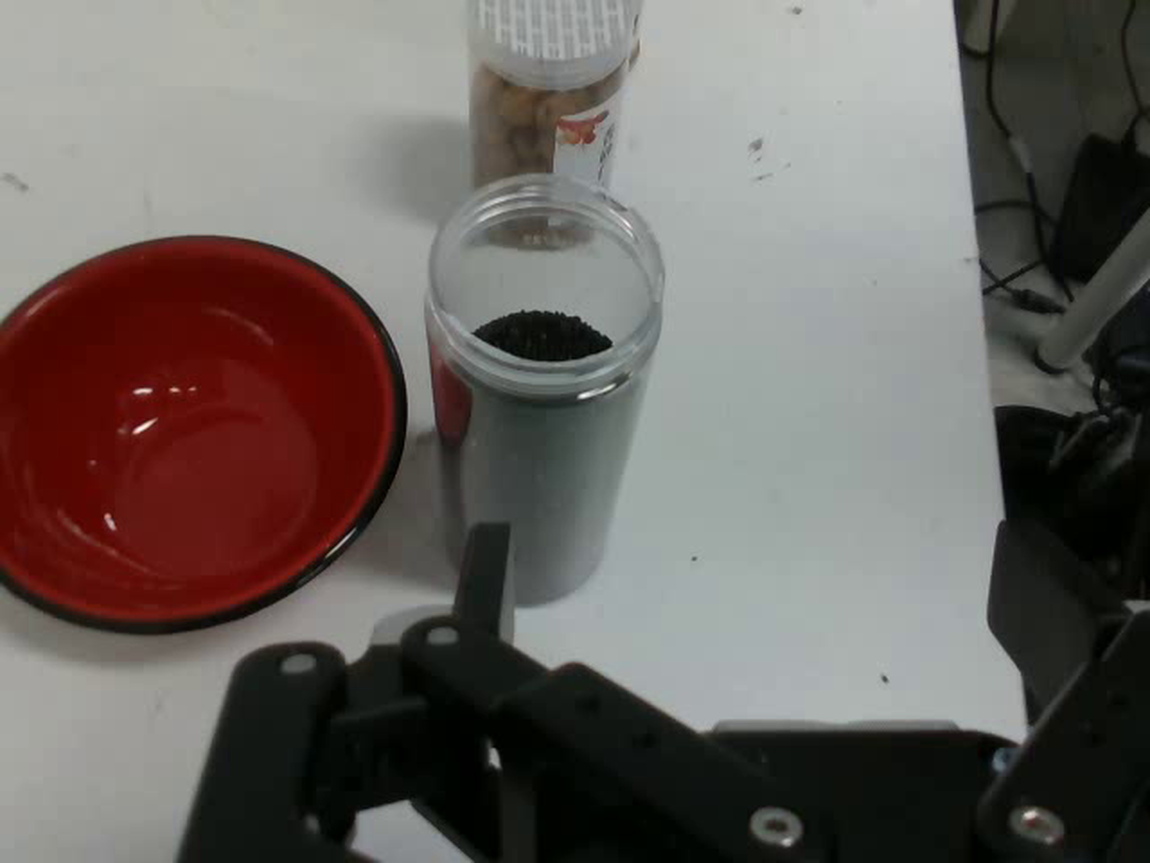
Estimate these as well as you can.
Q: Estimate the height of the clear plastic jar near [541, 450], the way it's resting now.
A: 0.178 m
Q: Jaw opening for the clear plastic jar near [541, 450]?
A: 0.058 m
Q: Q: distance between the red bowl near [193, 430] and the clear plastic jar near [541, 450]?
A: 0.200 m
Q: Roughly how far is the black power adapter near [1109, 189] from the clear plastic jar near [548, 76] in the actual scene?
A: 1.034 m
